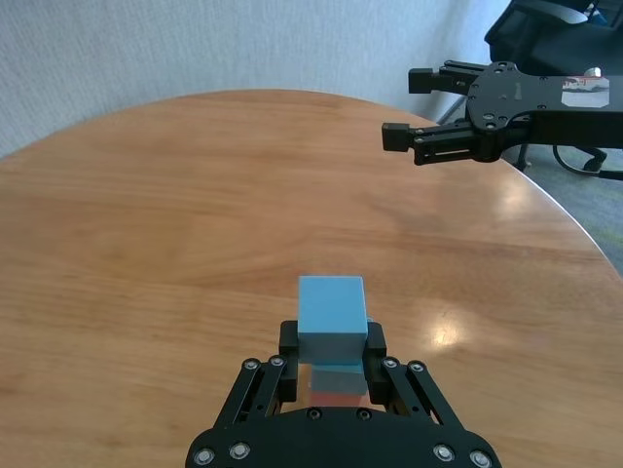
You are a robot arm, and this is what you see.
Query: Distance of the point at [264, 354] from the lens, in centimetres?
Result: Roughly 24.8 cm from the viewpoint.
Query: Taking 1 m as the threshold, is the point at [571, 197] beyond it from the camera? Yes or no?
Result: yes
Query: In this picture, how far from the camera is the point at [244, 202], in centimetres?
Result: It's roughly 34.5 cm from the lens.
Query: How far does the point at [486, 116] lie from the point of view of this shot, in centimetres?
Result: Looks like 23.9 cm.
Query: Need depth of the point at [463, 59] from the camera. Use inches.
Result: It's about 64.7 in away.
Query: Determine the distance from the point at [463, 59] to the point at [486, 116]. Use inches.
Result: I'd say 65.6 in.
